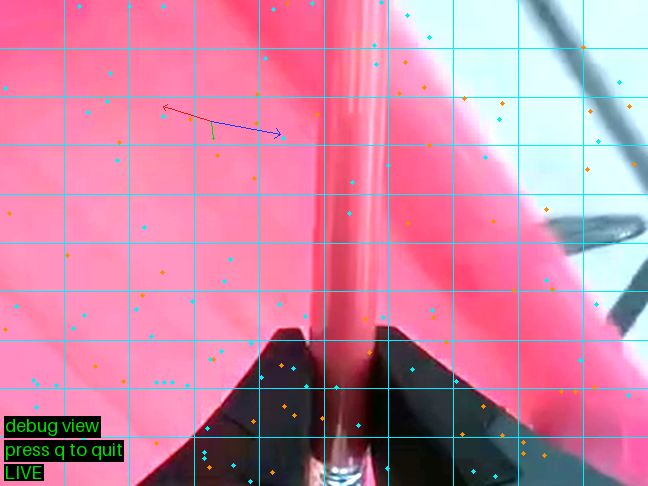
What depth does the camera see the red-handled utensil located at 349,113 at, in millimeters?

I'd say 90 millimeters.

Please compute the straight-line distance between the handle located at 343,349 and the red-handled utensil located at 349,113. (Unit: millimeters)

That's roughly 33 millimeters.

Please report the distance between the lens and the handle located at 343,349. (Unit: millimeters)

94 millimeters.

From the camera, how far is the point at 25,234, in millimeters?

I'd estimate 204 millimeters.

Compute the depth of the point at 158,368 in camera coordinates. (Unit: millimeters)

Looks like 221 millimeters.

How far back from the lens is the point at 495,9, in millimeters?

Approximately 1212 millimeters.

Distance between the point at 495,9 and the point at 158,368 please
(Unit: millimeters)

About 1153 millimeters.

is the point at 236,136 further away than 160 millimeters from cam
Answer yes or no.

yes

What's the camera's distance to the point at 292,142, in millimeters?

Maybe 246 millimeters.

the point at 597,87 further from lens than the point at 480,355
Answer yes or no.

yes

